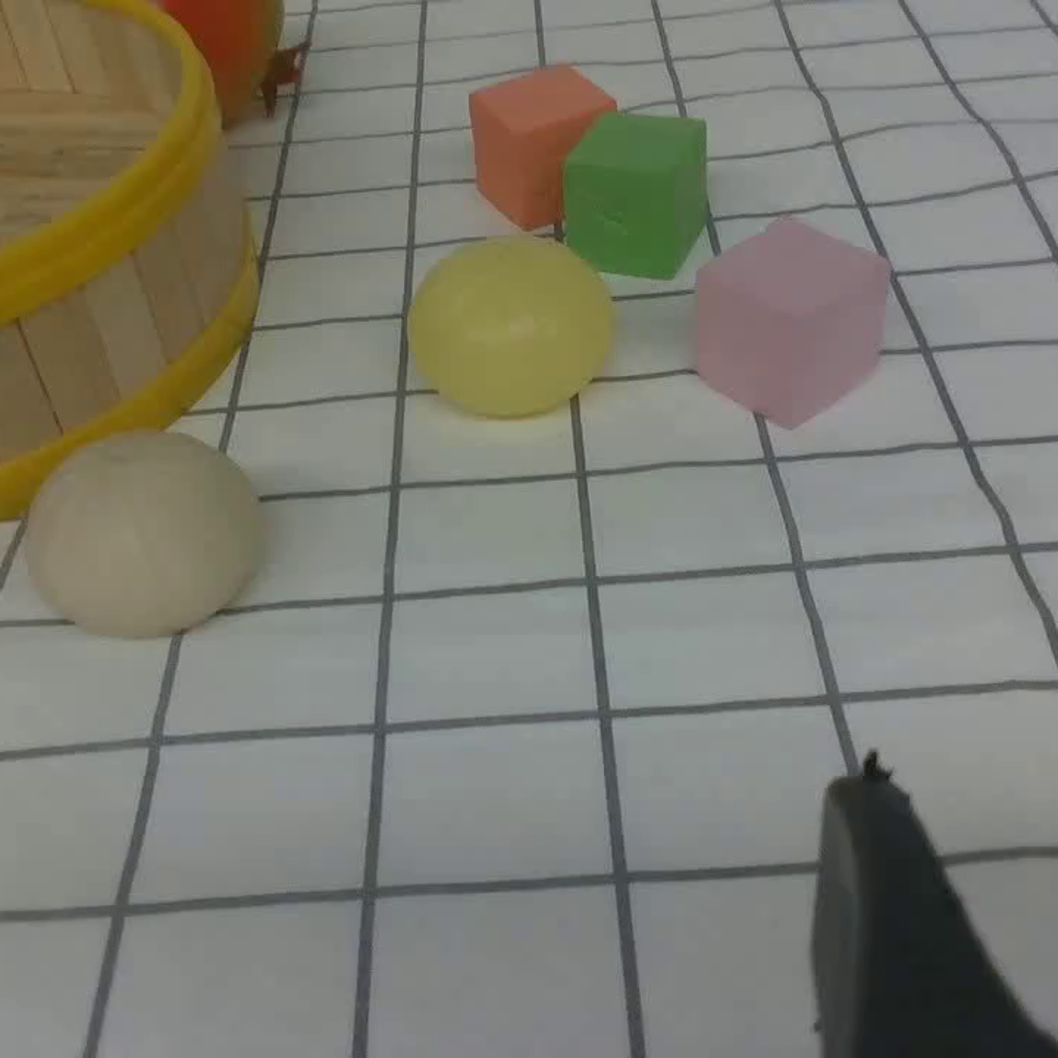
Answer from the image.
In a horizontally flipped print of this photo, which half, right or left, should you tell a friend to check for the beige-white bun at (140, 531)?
right
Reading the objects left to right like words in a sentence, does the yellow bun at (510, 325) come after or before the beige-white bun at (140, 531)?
after
